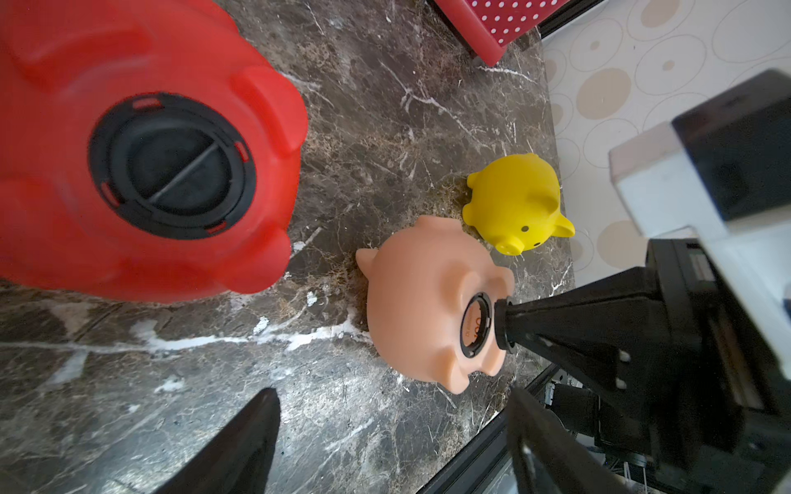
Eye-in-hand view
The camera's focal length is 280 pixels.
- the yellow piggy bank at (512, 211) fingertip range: 11 in
